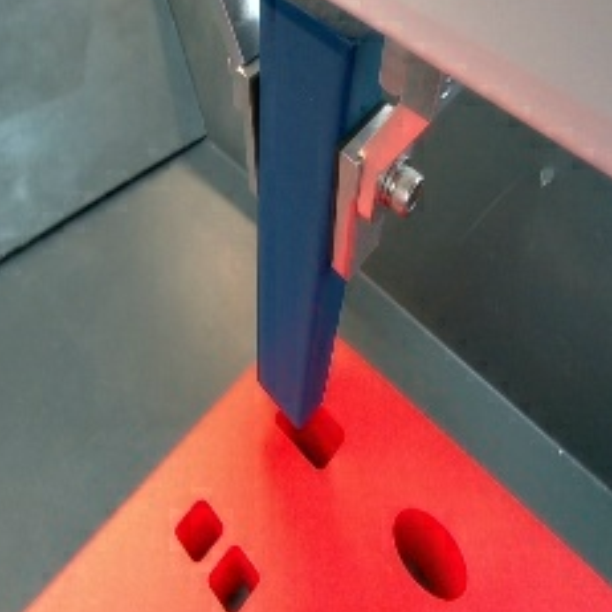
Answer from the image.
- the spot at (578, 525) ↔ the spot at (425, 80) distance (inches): 10.3
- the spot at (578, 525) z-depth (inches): 10.4
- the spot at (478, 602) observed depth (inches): 7.5
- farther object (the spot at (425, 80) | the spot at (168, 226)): spot at (168, 226)
